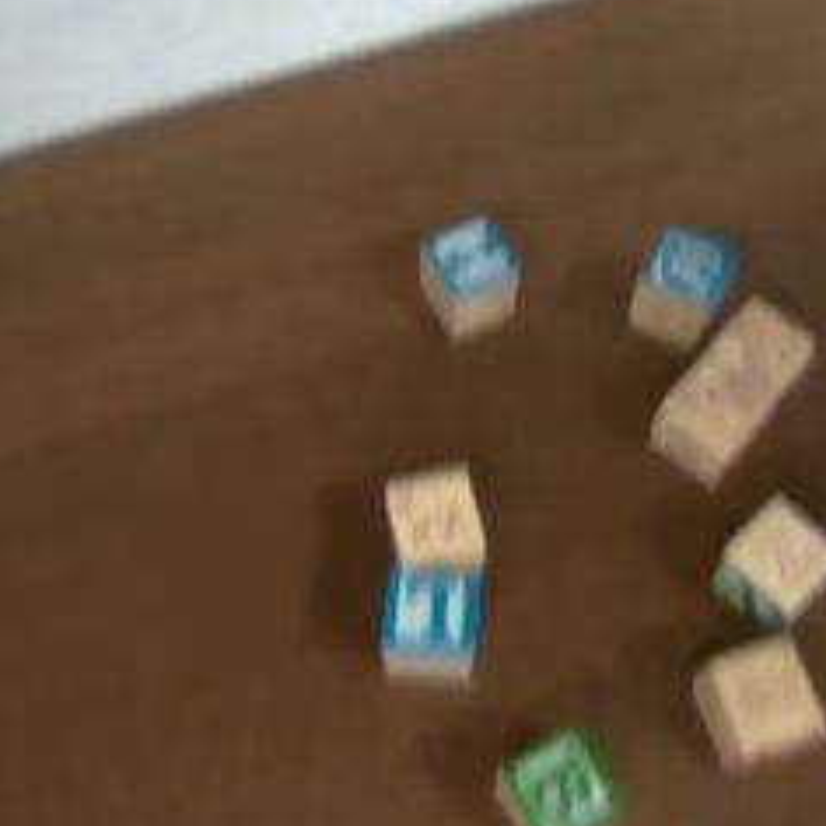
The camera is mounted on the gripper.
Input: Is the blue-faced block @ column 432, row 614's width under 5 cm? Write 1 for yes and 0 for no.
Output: 1
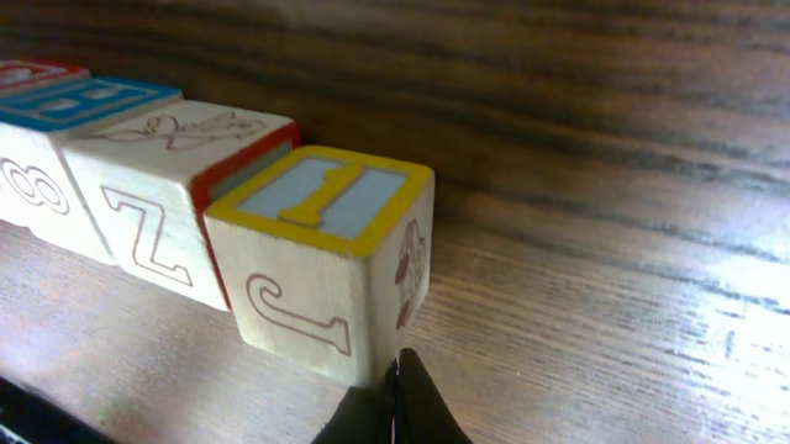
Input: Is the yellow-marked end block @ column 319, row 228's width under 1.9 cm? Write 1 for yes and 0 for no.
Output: 0
